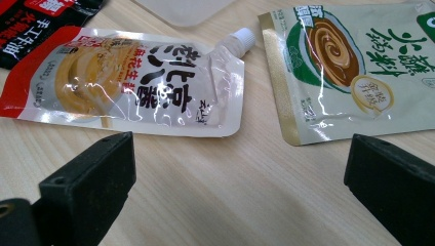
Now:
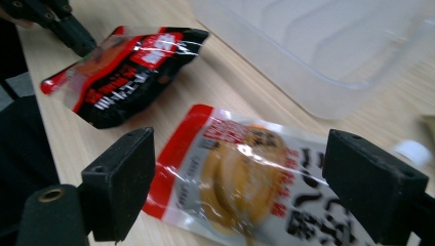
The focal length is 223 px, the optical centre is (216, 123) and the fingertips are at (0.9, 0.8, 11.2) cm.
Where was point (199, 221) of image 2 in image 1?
[57, 113]
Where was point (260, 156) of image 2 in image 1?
[114, 51]
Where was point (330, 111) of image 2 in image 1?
[185, 18]
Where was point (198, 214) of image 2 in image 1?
[55, 107]
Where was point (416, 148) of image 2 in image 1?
[246, 32]
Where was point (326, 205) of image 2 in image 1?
[167, 77]
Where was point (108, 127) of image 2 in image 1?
out of view
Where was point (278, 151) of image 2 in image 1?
[131, 46]
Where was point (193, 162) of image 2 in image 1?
[50, 65]
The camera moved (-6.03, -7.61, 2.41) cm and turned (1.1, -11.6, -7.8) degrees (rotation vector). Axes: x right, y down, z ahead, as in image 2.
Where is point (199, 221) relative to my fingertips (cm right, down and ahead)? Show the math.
Same point in image 1: (57, 113)
Lens distortion: small
With the camera's turn undone = (57, 113) rotated by (-1.1, 11.6, 7.8) degrees = (119, 102)
Disparity in y = 102 - 221 = -119 px
Pixels from centre = 102 - 123 = -21 px
Depth = (focal length * move down - pixels from centre * move ahead) / disparity = (223 * (-7.61) - (-21) * 2.41) / (-119) = (-1697.03 - (-50.61)) / (-119) = -1646.42 / (-119) = 13.8 cm
Right of the camera = (x - centre x) * depth / focal length = (199 - 216) * 13.8 / 223 = -1.1 cm
Down from the camera = (y - centre y) * depth / focal length = (221 - 123) * 13.8 / 223 = 6.1 cm
Offset = (right, down, depth) - fingertips = (-1.1, 6.1, 13.8) - (0.9, 0.8, 11.2) = (-2.0, 5.3, 2.6) cm
Would closing now pinch that exact spot? no
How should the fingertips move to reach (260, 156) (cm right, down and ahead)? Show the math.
Same point in image 1: (114, 51)
Lens distortion: small
With the camera's turn undone = (114, 51) rotated by (-1.1, 11.6, 7.8) degrees = (174, 51)
Disparity in y = 51 - 156 = -105 px
Pixels from centre = 51 - 123 = -72 px
Depth = (focal length * move down - pixels from centre * move ahead) / disparity = (223 * (-7.61) - (-72) * 2.41) / (-105) = (-1697.03 - (-173.52)) / (-105) = -1523.51 / (-105) = 14.5 cm
Right of the camera = (x - centre x) * depth / focal length = (260 - 216) * 14.5 / 223 = 2.9 cm
Down from the camera = (y - centre y) * depth / focal length = (156 - 123) * 14.5 / 223 = 2.1 cm
Offset = (right, down, depth) - fingertips = (2.9, 2.1, 14.5) - (0.9, 0.8, 11.2) = (2.0, 1.3, 3.3) cm
Would closing now pinch that exact spot? no
